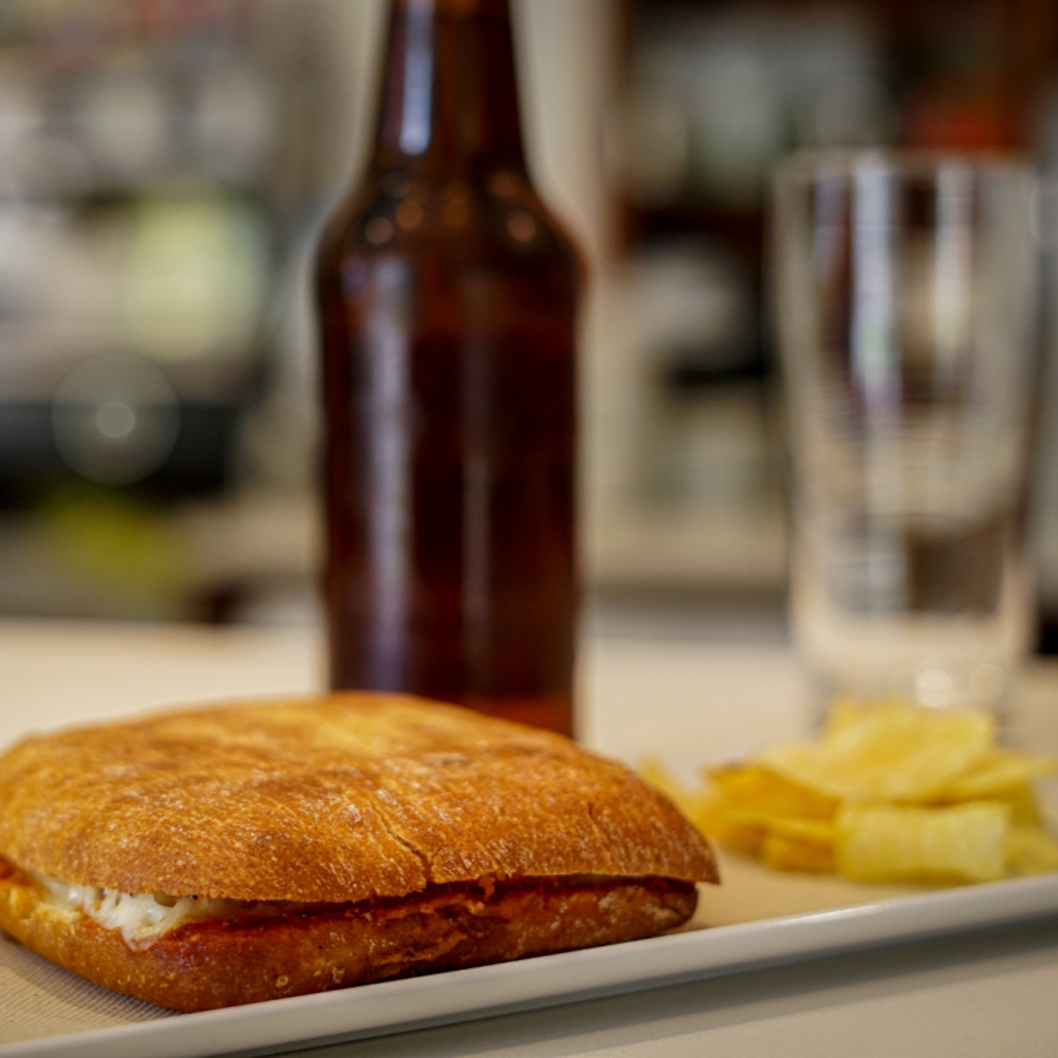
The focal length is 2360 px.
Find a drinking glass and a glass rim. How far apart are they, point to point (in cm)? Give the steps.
Drinking glass: at (907, 418), depth ~ 61.9 cm
Glass rim: at (900, 164), depth ~ 62.0 cm
Difference in the image plane ~ 6.7 cm
Depth difference = 62.0 - 61.9 = 0.1 cm
Distance = sqrt(difference in the image plane**2 + depth difference**2) = sqrt(6.7**2 + 0.1**2) = 6.7 cm
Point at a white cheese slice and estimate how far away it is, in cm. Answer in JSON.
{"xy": [137, 908], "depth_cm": 40.1}
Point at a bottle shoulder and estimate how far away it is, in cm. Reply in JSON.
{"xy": [449, 222], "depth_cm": 54.5}
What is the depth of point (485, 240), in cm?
54.5
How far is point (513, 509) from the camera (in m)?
0.540
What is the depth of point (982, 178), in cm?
61.3
